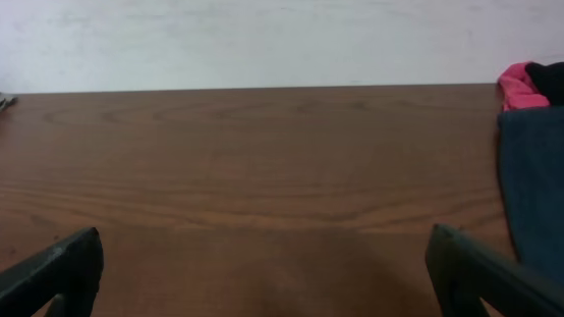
<question>In this image, how far are the gripper's fingertips from the navy garment at (544, 133)? In centimetres, please. Number only.</question>
<answer>43.0</answer>
